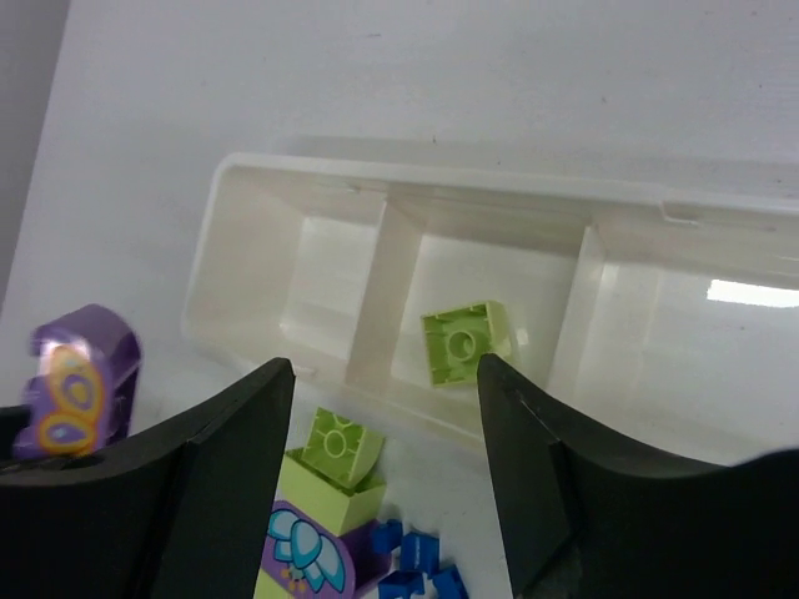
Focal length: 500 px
How far ahead, along the approach direction, is the lone brick near x=466, y=340 from the gripper fingers? (in centimetres)
=> 4.0 cm
Looking down from my wrist, is the lone brick near x=466, y=340 off to my left? (yes/no)
=> No
